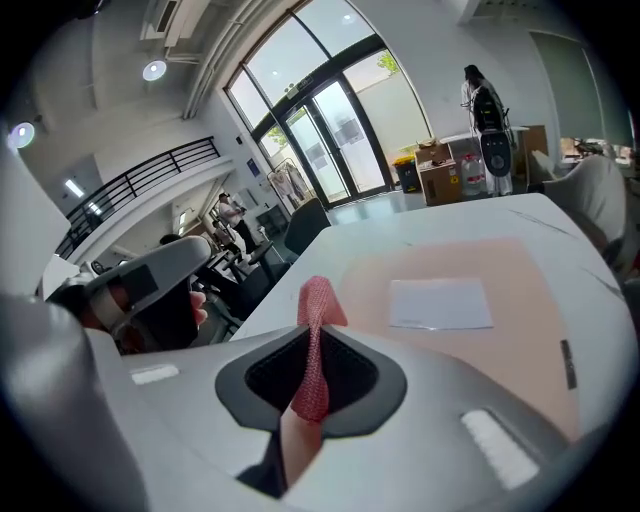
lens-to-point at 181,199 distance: 3.48 metres
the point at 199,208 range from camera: 5.26 metres
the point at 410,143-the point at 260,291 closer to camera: The point at 260,291
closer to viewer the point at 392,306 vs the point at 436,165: The point at 392,306
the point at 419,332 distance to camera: 0.16 metres
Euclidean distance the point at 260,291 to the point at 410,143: 2.92 metres
